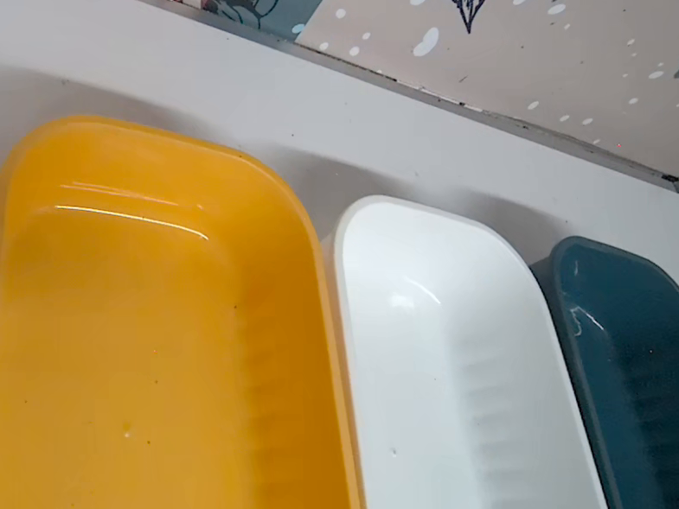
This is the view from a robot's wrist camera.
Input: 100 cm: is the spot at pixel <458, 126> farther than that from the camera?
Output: No.
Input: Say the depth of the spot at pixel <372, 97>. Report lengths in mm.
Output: About 501 mm.
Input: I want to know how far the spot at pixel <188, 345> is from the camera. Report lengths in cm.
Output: About 30.3 cm.
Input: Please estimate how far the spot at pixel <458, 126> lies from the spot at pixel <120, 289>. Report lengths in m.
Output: About 0.369 m.
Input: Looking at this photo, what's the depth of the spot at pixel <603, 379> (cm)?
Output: About 54.1 cm.
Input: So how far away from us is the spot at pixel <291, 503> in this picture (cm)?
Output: About 28.4 cm.
